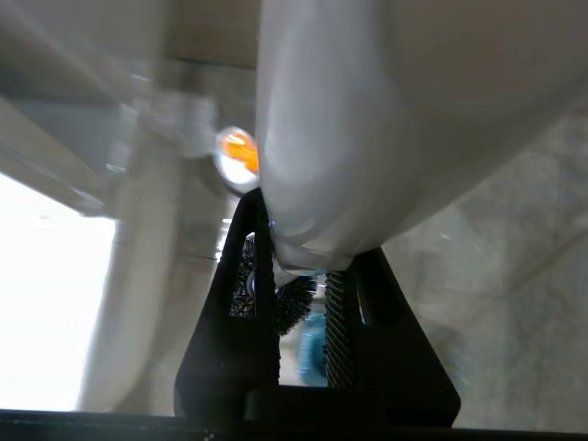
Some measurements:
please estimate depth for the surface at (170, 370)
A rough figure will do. 70 centimetres.
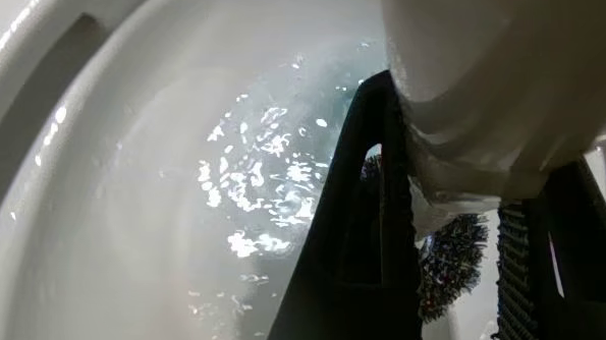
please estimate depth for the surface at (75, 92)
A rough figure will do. 33 centimetres.
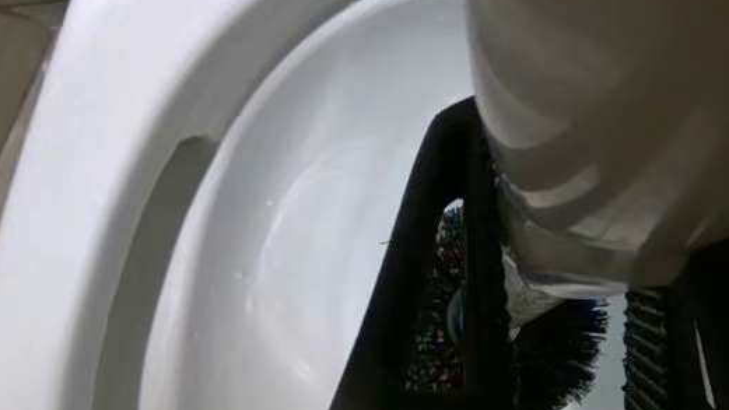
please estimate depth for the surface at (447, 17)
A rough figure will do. 40 centimetres.
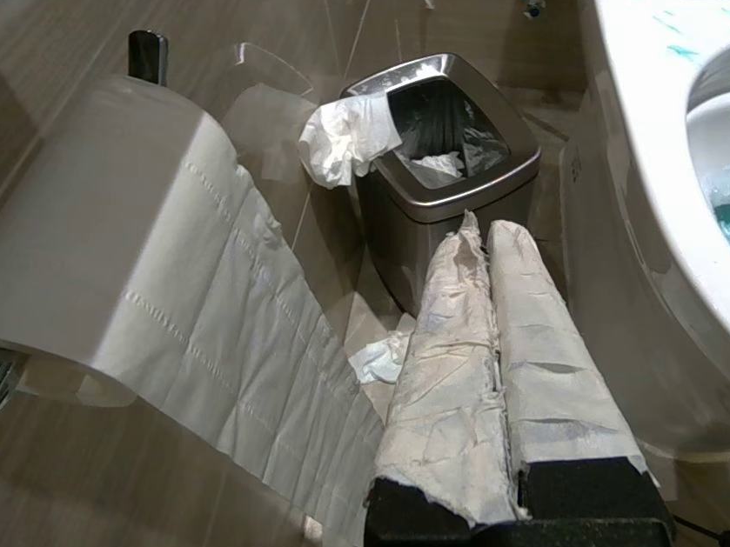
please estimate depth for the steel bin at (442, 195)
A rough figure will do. 60 centimetres.
